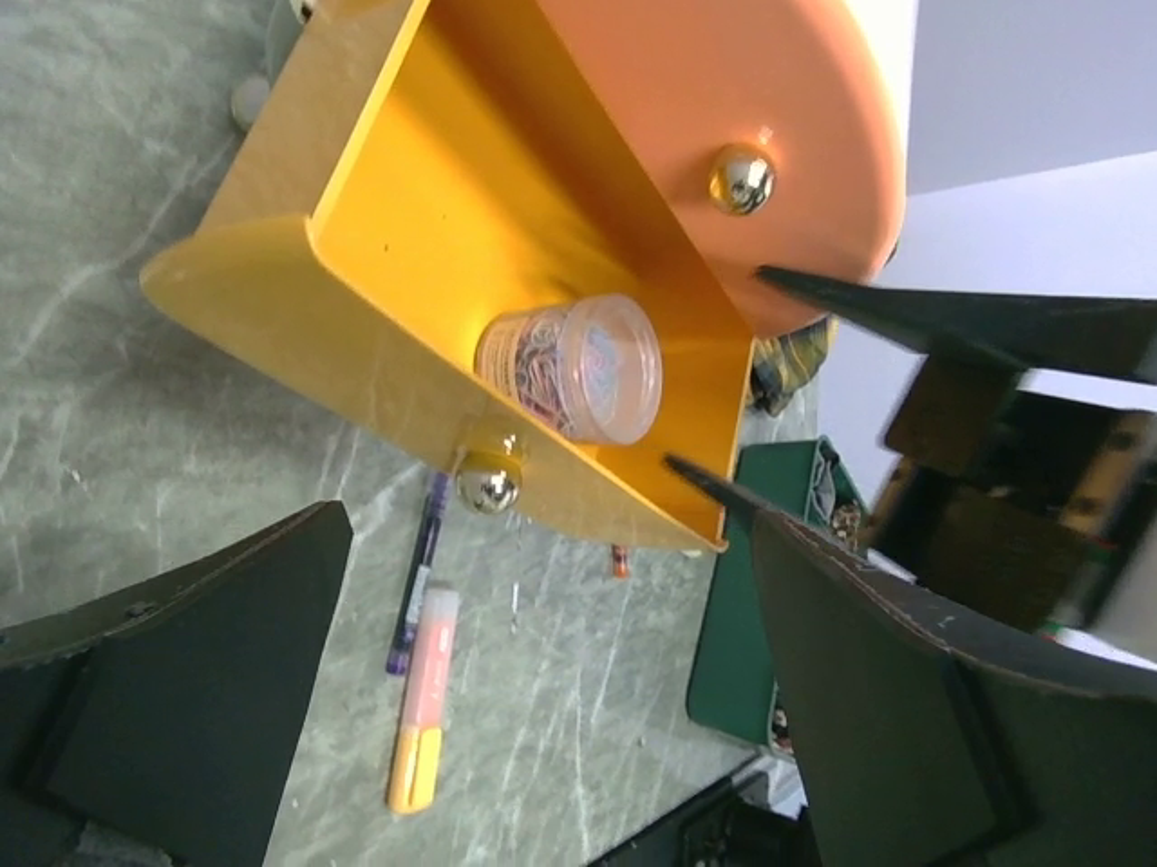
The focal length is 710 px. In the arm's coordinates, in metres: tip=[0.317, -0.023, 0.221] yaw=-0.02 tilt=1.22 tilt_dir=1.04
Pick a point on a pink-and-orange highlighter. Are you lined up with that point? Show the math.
Pink-and-orange highlighter: at (420, 736)
Going straight down, the gripper lands at: (130, 503)
Offset right in the picture ≈ 0.144 m
Offset up in the picture ≈ -0.123 m
Picture right, in the arm's axes = (cos(yaw), sin(yaw)) = (cos(-0.02), sin(-0.02)) = (1.000, -0.020)
Picture up, in the arm's axes = (-sin(yaw), cos(yaw)) = (0.020, 1.000)
Move = offset right · picture right + offset up · picture up = 0.144 · (1.000, -0.020) + (-0.123) · (0.020, 1.000) = (0.142, -0.126) m
New position = tip + move = (0.317, -0.023) + (0.142, -0.126) = (0.459, -0.149) m
Length of the move = √(0.142² + (-0.126)²) = 0.190 m
Lined up (within 0.02 m)? 0.190 ≥ 0.02, so no
